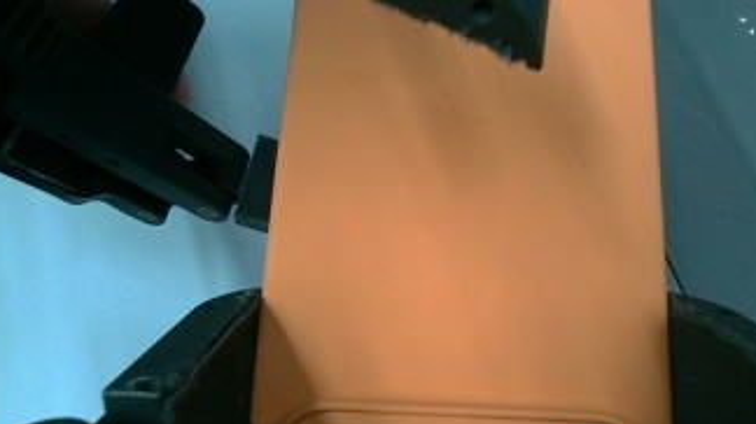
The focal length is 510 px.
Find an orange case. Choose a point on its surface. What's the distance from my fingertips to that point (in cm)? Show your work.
Where the fingertips would meet: pixel (447, 308), depth ≈ 11.2 cm
Orange case: pixel (465, 318), depth ≈ 8.0 cm
Forward = object depth - fingertip depth = 8.0 - 11.2 = -3.2 cm
Right of the fingertips ≈ 0.0 cm
Down from the fingertips ≈ 0.0 cm
Total distance = sqrt(forward^2 + right^2 + down^2) = sqrt((-3.2)^2 + 0.0^2 + 0.0^2) = 3.2 cm
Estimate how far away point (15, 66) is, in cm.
9.5
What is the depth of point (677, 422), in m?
0.079
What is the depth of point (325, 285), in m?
0.082
